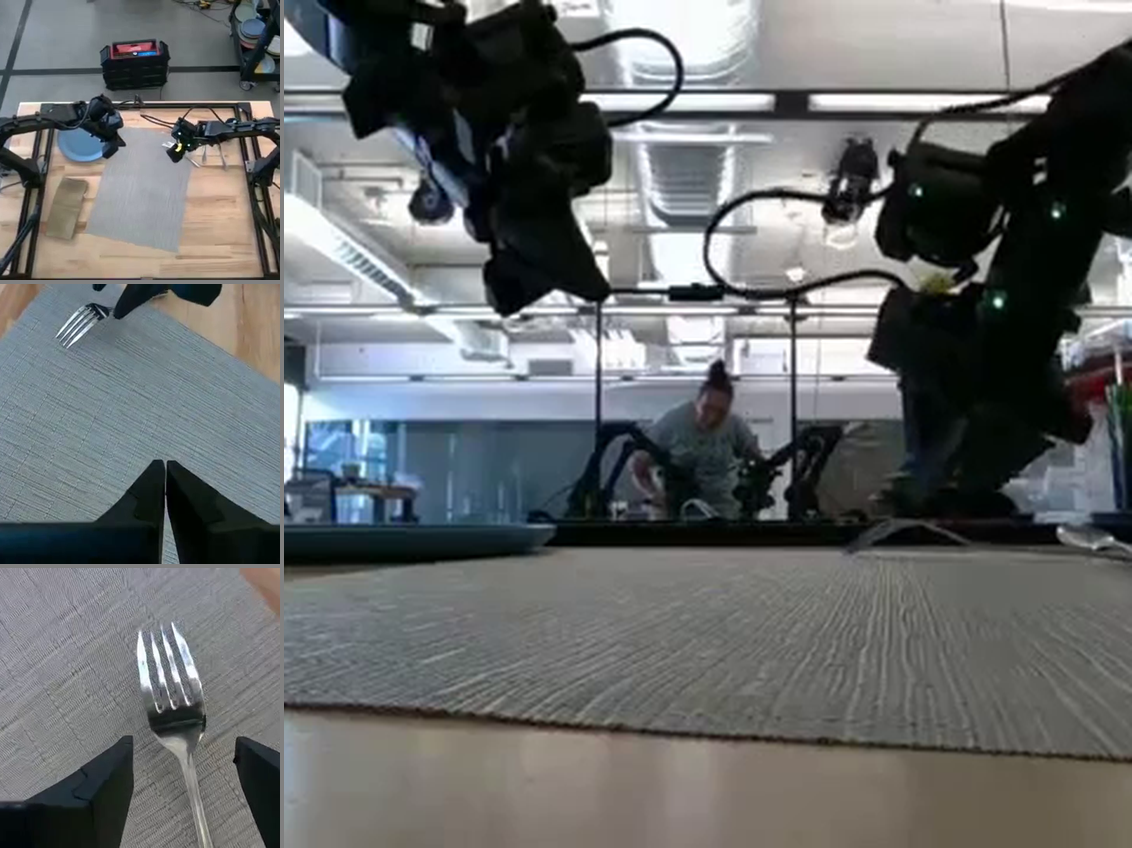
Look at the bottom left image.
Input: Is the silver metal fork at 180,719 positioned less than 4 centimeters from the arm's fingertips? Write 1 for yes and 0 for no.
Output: 1
